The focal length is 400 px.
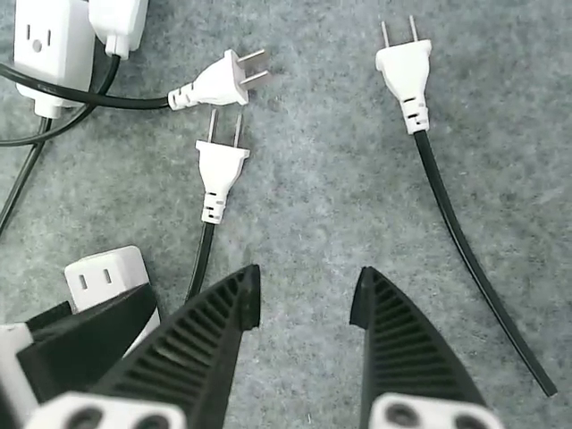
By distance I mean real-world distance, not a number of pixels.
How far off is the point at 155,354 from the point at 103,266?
0.111m

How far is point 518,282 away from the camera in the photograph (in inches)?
7.30

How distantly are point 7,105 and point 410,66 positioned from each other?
0.206 meters

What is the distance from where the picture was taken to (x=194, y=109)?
7.91 inches

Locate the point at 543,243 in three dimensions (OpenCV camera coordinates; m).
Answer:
(0.113, 0.013, 0.184)

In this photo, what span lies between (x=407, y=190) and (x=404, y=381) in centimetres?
12.0

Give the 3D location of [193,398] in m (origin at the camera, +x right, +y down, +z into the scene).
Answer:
(-0.020, 0.036, 0.080)

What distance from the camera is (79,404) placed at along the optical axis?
73 mm

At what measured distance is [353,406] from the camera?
194mm

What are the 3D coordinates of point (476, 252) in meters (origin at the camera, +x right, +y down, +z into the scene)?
(0.084, 0.017, 0.188)

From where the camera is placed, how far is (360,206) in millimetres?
193

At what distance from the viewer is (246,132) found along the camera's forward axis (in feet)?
0.651

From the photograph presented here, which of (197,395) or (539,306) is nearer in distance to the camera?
(197,395)

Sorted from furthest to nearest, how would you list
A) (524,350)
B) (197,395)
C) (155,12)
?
(155,12) > (524,350) > (197,395)

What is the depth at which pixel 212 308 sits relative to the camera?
0.346ft

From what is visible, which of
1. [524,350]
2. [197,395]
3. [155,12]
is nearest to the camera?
[197,395]

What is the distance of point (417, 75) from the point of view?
17.7 cm

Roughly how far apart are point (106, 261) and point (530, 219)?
0.637 ft

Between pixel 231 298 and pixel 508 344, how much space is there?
5.65 inches

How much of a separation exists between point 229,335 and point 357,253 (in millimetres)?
104

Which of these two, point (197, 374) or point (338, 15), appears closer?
point (197, 374)

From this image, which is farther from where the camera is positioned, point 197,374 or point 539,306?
point 539,306

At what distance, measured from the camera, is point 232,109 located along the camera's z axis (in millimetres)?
199
